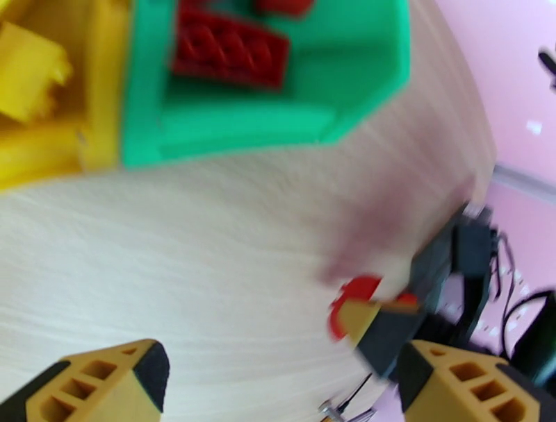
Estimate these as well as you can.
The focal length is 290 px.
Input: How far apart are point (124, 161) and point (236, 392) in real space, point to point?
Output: About 24.8 cm
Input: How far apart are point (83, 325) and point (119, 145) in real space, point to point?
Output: About 12.7 cm
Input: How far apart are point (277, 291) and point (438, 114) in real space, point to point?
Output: About 27.1 cm
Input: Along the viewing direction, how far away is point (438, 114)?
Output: About 29.3 cm
